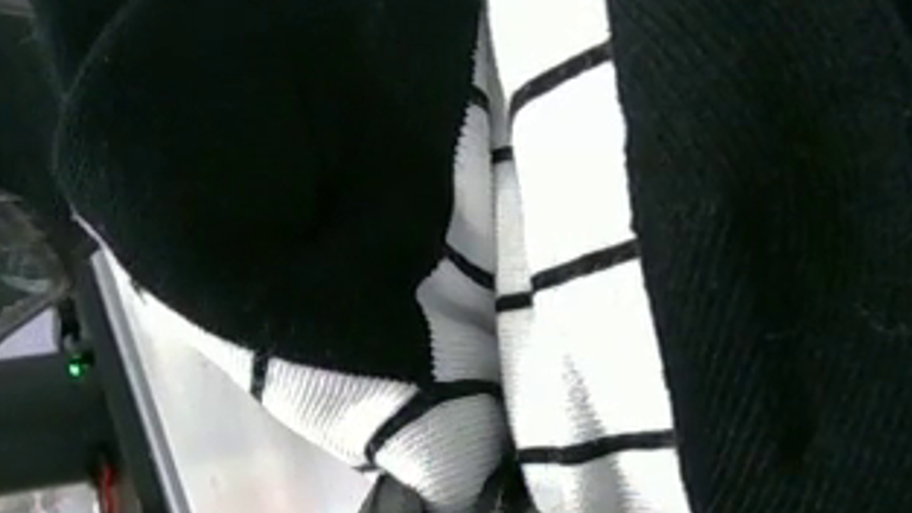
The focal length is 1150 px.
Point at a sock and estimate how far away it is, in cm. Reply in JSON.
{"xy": [275, 138], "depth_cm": 12.3}
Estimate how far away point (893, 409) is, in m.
0.07
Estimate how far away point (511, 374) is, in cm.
12.6
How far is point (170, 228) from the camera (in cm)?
12.0
